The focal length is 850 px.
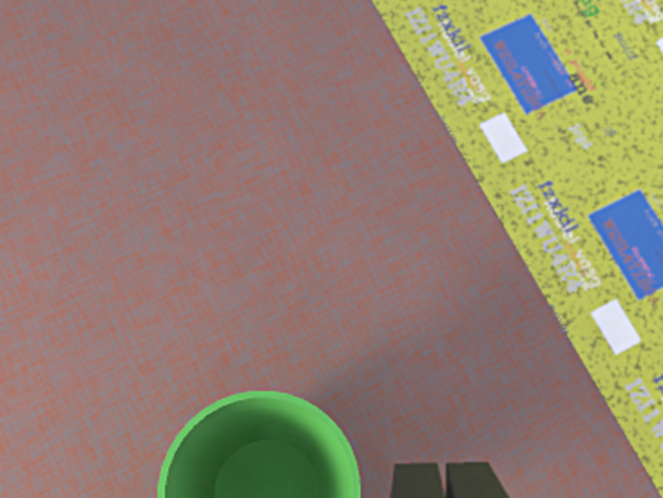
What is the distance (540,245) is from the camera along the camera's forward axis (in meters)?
1.214

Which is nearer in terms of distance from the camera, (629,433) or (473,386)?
(473,386)

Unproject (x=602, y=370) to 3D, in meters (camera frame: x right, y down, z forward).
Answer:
(0.380, 0.170, 1.164)

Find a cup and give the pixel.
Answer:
(258, 493)

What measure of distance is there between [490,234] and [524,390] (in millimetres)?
92

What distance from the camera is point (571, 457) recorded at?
0.451m

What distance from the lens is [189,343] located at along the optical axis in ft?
1.519

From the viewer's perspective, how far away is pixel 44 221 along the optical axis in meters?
0.480

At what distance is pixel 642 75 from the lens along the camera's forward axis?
129.9cm

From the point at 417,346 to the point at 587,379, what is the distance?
0.097 m

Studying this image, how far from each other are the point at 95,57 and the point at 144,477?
0.244 meters

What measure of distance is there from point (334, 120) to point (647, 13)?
1011 mm

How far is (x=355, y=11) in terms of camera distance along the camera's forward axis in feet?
1.723

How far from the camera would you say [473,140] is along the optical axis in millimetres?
1258

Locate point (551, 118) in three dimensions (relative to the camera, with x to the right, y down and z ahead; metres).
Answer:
(0.333, -0.197, 1.273)

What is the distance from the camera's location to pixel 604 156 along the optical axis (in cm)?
125.8

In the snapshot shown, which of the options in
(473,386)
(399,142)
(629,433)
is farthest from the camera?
(629,433)
